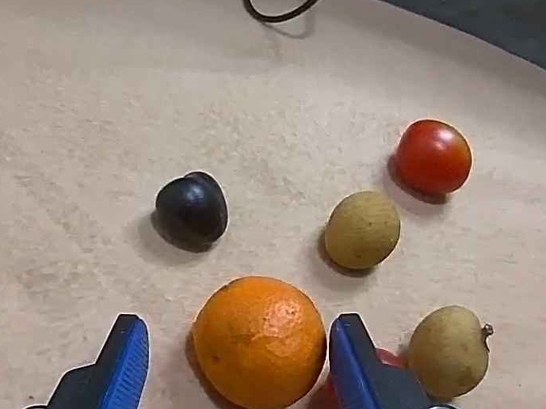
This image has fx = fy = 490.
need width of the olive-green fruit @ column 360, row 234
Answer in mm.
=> Something like 29 millimetres.
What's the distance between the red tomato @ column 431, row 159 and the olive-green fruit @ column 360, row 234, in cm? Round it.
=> approx 5 centimetres
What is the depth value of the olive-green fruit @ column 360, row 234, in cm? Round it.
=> I'd say 16 centimetres.
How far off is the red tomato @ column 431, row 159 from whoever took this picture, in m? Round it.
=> Roughly 0.18 metres.
